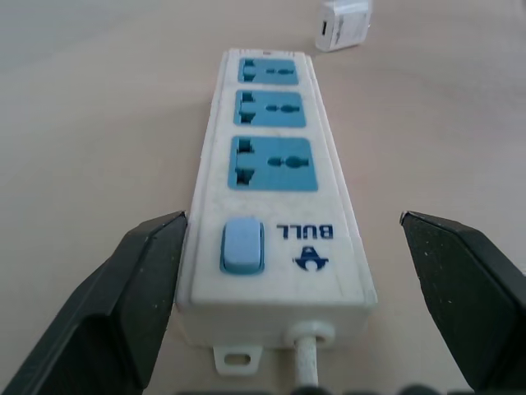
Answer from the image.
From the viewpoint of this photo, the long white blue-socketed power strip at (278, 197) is 11 centimeters away.
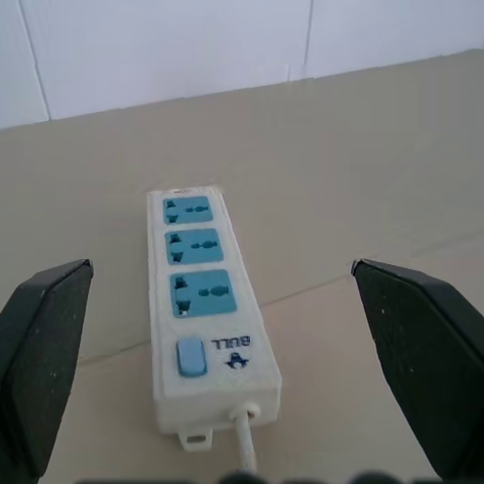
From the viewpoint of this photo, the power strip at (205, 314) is 19 centimeters away.
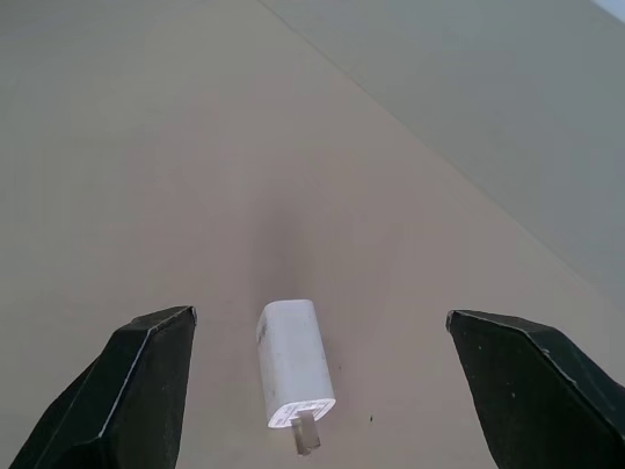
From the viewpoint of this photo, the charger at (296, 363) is 19 centimeters away.
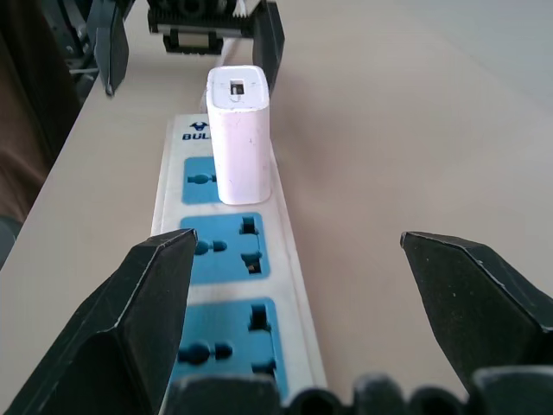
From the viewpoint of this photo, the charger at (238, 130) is 12 centimeters away.
